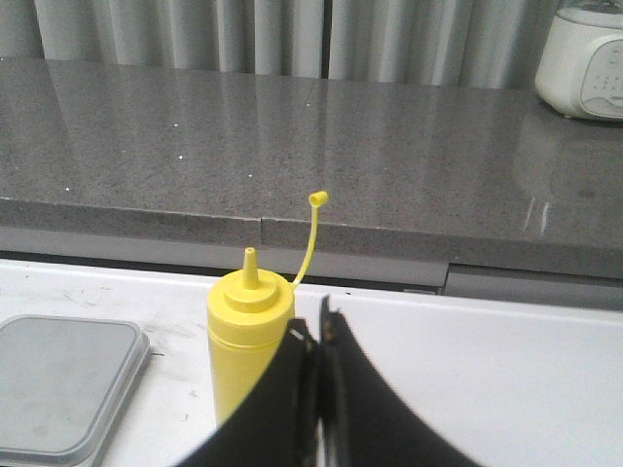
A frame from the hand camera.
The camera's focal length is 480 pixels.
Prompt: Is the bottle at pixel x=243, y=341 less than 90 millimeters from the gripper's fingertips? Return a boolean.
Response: false

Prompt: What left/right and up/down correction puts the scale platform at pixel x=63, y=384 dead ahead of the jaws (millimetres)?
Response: left by 214 millimeters / down by 204 millimeters

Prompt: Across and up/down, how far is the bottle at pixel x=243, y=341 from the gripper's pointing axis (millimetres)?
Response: left by 47 millimeters / down by 113 millimeters

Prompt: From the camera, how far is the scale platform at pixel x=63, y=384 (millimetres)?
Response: 413 millimeters

